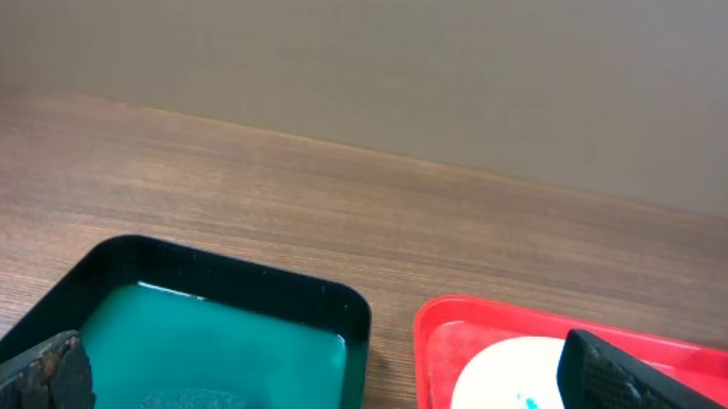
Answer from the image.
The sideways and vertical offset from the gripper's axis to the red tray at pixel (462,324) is 10.2 centimetres right and 17.6 centimetres down.
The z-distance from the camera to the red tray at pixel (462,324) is 35.7 centimetres.
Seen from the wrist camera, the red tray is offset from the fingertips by 10.2 centimetres right.
